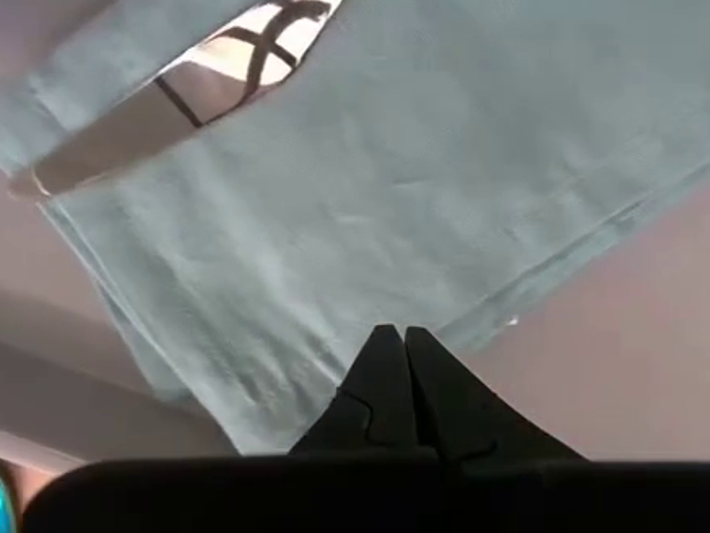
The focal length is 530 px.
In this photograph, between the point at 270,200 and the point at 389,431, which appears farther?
the point at 270,200

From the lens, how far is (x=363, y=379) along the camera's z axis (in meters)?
0.080

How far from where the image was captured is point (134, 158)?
14.9 cm

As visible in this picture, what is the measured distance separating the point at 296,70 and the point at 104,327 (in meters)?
0.094

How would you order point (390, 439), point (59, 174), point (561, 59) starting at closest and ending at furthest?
1. point (390, 439)
2. point (561, 59)
3. point (59, 174)

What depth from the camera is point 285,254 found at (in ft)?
0.493

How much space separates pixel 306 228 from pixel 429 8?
65 mm

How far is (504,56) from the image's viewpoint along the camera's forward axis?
0.130 metres

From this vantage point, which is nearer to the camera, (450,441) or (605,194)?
(450,441)

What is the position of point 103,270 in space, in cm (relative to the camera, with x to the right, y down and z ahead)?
(-7.4, 0.1, 15.6)

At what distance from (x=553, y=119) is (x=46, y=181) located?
0.464ft

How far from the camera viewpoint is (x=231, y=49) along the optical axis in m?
0.140

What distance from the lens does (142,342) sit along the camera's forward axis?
0.159m

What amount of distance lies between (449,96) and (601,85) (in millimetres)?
38

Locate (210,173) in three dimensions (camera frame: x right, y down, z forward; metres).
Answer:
(-0.040, -0.026, 0.148)

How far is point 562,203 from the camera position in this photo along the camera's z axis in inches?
5.35

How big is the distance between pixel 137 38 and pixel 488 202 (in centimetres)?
10.4

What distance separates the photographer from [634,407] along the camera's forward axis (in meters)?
0.150

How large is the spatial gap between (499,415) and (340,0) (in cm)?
11.3

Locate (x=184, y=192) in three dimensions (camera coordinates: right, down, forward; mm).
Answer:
(-48, -21, 150)

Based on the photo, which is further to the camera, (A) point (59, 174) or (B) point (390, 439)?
(A) point (59, 174)

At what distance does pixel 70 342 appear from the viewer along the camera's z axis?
0.160 metres

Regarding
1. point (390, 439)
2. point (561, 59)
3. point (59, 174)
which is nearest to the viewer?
point (390, 439)
